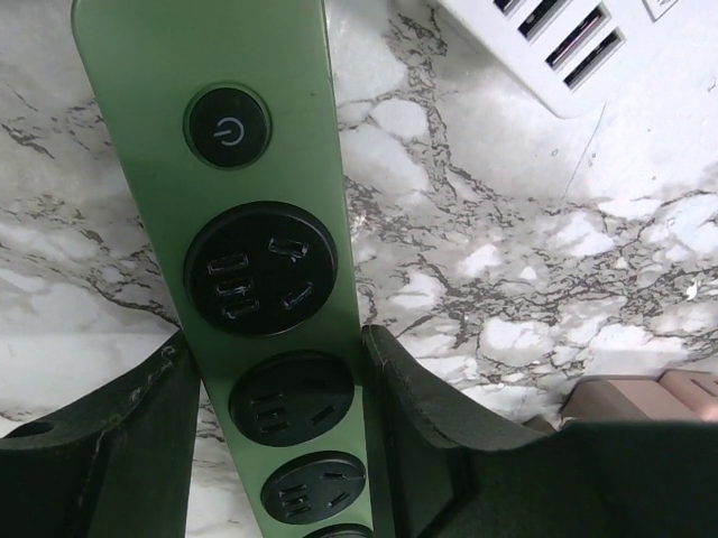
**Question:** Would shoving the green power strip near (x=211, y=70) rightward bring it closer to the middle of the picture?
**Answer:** yes

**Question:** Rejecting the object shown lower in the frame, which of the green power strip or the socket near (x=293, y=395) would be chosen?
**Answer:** the green power strip

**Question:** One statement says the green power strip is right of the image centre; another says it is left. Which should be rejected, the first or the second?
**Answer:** the first

